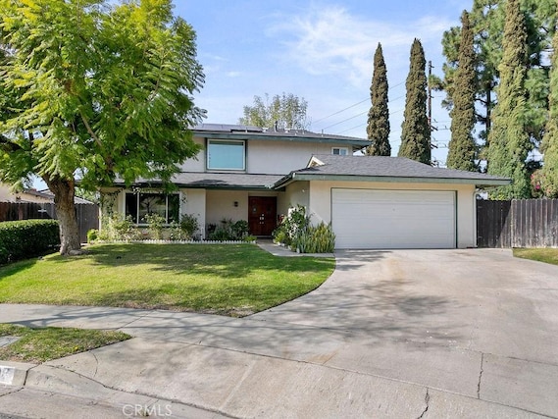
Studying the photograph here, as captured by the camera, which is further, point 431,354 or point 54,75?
point 54,75

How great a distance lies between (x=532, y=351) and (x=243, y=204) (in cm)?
1658

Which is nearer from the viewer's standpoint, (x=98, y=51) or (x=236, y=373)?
(x=236, y=373)

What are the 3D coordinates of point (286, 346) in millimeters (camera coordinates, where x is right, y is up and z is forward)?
(96, -1688, 5054)

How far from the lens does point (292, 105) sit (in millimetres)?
46647

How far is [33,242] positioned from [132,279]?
6815 millimetres

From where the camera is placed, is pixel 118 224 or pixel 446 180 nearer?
pixel 446 180

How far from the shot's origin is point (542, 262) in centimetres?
1176

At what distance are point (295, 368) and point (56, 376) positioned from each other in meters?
2.55

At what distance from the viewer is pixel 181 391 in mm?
4166

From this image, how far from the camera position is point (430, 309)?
22.3ft

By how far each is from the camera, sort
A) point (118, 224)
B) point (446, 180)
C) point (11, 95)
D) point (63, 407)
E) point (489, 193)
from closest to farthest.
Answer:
point (63, 407) < point (11, 95) < point (446, 180) < point (118, 224) < point (489, 193)

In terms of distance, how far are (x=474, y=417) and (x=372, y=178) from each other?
11.0m

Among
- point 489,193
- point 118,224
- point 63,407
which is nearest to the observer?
point 63,407

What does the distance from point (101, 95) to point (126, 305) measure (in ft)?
19.0

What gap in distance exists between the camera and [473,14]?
28.2 meters

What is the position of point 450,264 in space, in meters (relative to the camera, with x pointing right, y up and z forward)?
(4.75, -1.52, 11.35)

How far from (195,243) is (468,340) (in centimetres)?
1282

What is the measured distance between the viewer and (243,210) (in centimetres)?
2064

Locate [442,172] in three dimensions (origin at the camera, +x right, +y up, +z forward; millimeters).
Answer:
(6234, 1420, 15611)

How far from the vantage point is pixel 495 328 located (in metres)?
5.78

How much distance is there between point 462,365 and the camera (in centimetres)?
447

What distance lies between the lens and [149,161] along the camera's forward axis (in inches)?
487
